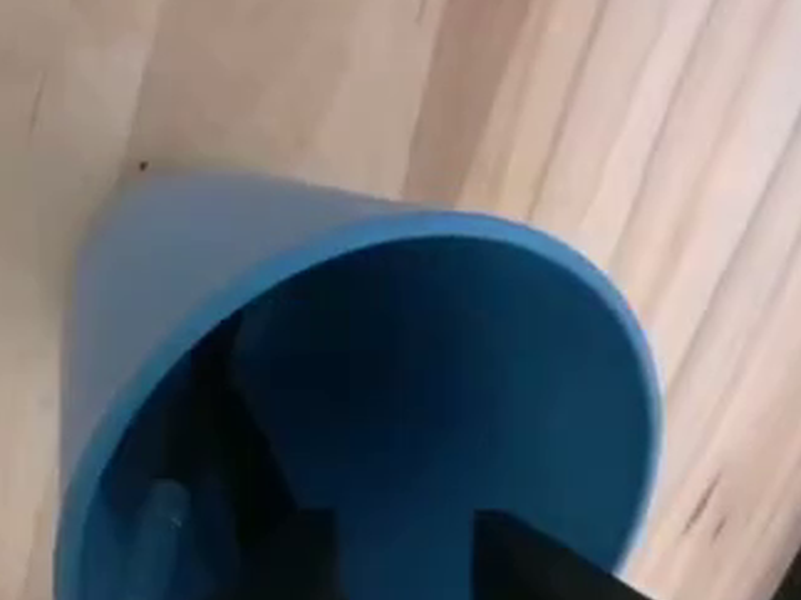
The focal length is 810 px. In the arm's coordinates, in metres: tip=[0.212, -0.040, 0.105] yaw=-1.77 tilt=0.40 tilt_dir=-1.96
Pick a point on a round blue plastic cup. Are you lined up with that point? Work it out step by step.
Round blue plastic cup: pixel (445, 378)
Spot straight below the gripper: (229, 324)
Gap right in the image: about 0.025 m
Gap up in the image: about 0.005 m (measured parallel to the ground, though from here the point appears below the landing spot)
Image right, in the arm's axes = (cos(yaw), sin(yaw)) = (cos(-1.77), sin(-1.77)) = (-0.198, -0.980)
Image up, in the arm's axes = (-sin(yaw), cos(yaw)) = (0.980, -0.198)
Move = gap right * image right + gap up * image up = 0.025 * (-0.198, -0.980) + 0.005 * (0.980, -0.198) = (0.000, -0.025) m
Target = tip + move = (0.212, -0.040) + (0.000, -0.025) = (0.212, -0.065) m
Distance to move = sqrt(0.000^2 + (-0.025)^2) = 0.025 m
Lined up (within 0.02 m)? 0.025 >= 0.02, so no
